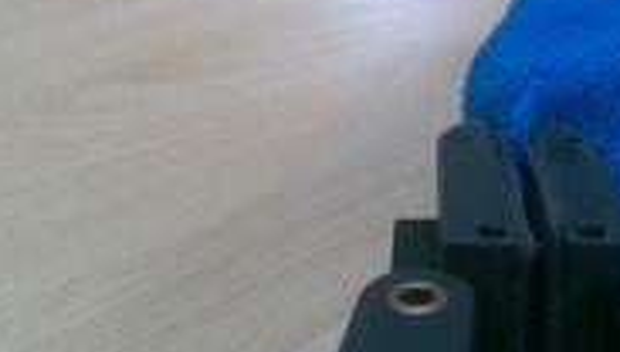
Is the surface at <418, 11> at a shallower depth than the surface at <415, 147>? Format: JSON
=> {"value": false}
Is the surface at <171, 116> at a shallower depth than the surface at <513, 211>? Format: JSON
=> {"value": false}
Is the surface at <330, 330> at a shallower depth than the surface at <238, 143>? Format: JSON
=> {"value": true}
